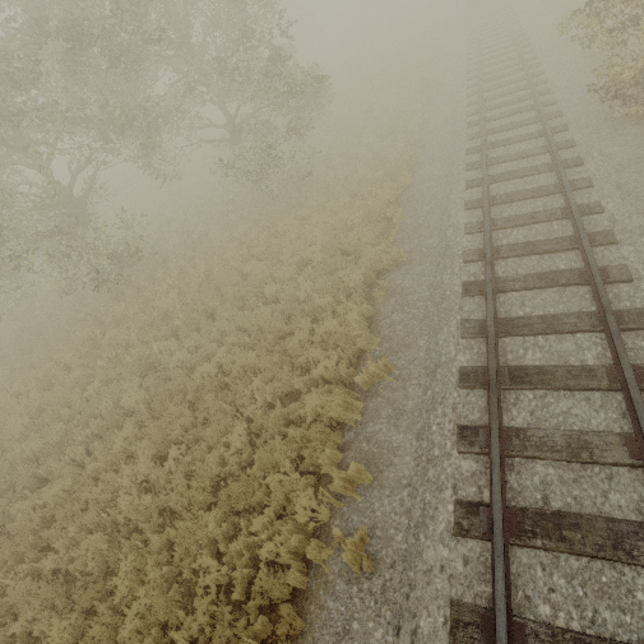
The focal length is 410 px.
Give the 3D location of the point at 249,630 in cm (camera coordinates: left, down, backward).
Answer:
(93, 385, -525)

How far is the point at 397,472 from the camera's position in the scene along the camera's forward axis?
584 cm

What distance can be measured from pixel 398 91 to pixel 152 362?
18.7 m

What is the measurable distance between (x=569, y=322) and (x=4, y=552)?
1032cm

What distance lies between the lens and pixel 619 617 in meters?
4.01

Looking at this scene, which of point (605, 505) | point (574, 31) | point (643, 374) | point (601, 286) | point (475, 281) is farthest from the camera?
point (574, 31)

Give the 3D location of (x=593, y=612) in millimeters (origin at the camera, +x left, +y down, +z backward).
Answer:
(-2499, 2681, -4085)

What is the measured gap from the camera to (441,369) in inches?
264

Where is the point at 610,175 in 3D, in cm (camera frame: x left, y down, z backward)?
(-608, -314, -892)

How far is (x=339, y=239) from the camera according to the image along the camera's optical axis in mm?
11641

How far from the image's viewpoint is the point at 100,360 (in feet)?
35.4

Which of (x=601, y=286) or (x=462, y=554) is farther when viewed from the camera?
(x=601, y=286)

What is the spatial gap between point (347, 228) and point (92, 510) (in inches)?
361

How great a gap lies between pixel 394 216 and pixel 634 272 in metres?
5.99

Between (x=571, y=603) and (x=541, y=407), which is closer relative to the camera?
(x=571, y=603)

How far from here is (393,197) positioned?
12.6 metres

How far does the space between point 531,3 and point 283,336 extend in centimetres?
2645

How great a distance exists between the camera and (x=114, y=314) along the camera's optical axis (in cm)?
1280

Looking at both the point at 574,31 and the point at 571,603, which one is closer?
the point at 571,603

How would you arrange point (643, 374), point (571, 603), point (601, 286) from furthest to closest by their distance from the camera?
point (601, 286)
point (643, 374)
point (571, 603)

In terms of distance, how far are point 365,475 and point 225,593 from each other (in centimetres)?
267

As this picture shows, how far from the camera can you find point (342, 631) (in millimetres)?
4726

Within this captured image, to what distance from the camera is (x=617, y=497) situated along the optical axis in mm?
4667
